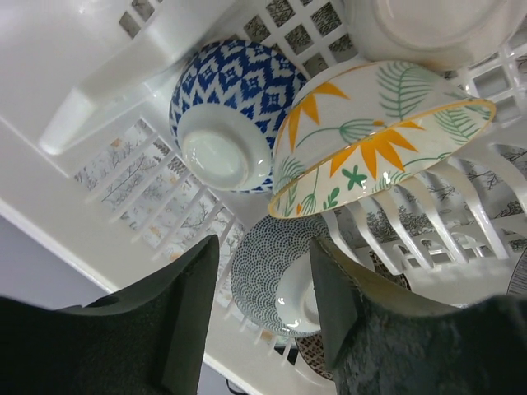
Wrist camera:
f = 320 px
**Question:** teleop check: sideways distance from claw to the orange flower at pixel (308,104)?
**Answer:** right by 0.8 in

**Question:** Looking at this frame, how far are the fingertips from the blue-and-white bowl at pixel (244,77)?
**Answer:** 4.2 in

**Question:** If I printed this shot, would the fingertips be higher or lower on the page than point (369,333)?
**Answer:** higher

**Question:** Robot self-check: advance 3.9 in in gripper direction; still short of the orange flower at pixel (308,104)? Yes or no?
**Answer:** no

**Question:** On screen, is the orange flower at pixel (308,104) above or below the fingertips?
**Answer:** above

